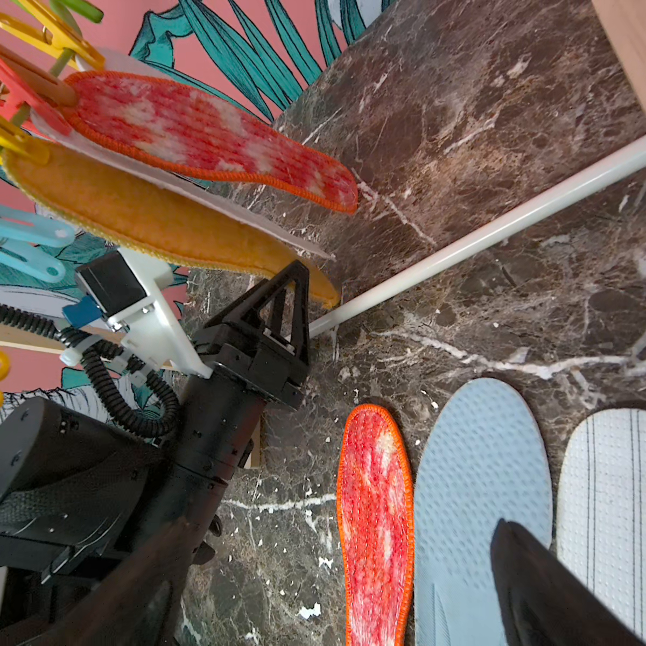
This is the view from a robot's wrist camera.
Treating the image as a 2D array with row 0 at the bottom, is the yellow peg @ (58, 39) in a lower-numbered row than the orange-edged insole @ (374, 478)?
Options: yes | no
no
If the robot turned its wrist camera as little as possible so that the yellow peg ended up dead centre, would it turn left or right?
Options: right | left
left
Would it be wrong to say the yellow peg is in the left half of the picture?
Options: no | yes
no
